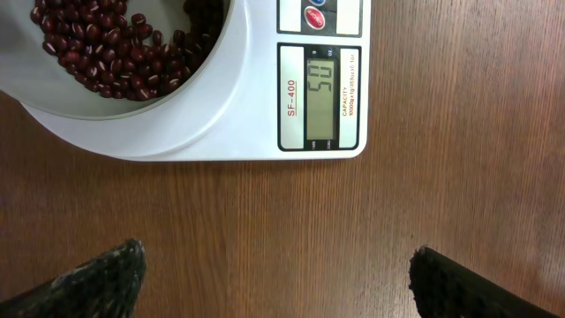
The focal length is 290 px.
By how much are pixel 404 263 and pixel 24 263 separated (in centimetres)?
29.1

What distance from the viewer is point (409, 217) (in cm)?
22.2

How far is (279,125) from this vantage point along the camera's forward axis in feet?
0.611

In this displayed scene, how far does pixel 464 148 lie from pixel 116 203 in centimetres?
26.5

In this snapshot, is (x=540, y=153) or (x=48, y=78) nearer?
(x=48, y=78)

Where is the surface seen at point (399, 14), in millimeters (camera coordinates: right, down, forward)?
(83, -104, 203)

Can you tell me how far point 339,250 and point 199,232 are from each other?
0.354ft

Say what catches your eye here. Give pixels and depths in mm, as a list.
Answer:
- bowl (157, 64): 151 mm

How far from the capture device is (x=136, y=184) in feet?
0.686

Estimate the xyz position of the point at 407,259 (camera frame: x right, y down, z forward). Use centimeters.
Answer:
(9.9, 7.9, 22.7)

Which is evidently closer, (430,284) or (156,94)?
(430,284)

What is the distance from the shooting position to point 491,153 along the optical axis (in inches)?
8.67

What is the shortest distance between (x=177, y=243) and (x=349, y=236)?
0.131 meters

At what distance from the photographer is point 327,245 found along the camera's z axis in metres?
0.222

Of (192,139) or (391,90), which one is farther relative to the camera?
(391,90)

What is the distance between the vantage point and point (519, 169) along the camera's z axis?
22.4 centimetres

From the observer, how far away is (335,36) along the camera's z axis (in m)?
0.186

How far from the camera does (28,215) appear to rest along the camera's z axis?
20.9 cm
